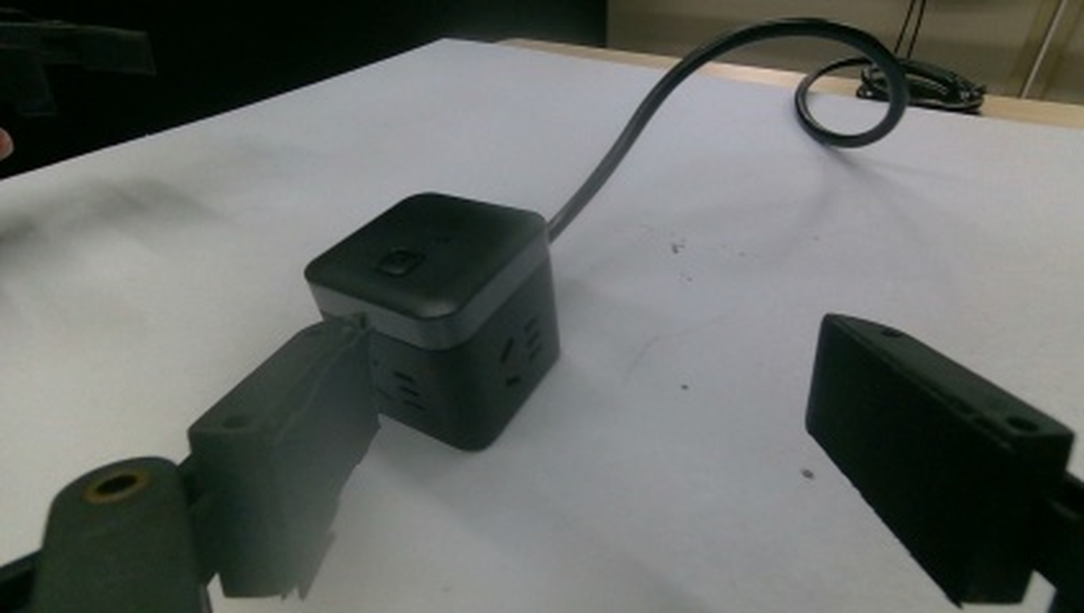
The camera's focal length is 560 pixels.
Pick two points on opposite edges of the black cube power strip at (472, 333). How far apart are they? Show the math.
Real span ≈ 8.0 cm
Edges: (396, 204), (516, 407)
Apparent span = √((516 − 396)² + (407 − 204)²) = 236 px
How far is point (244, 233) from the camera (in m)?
0.315
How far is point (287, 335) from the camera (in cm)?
23.6
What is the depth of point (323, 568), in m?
0.153
